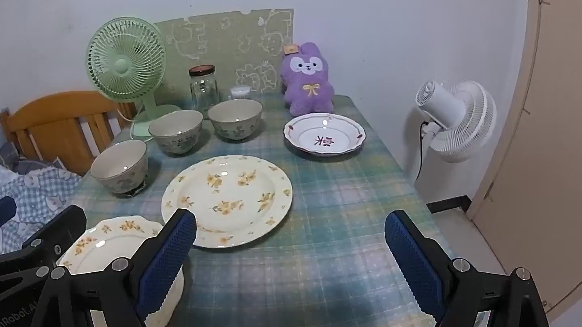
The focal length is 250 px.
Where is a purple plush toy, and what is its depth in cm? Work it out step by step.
Location: (303, 71)
Opposite edges: (284, 83), (327, 75)
Apparent size = √((327 - 284)² + (83 - 75)²) = 44 px
Actual size ≈ 12.2 cm
Depth = focal length · actual size / apparent size = 250 · 12.2 / 44 = 69.3 cm
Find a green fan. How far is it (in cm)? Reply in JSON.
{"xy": [126, 52], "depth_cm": 44.0}
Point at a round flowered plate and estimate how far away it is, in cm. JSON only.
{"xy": [236, 197], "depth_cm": 40.0}
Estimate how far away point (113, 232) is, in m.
0.294
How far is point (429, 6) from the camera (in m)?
0.657
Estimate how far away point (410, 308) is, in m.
0.226
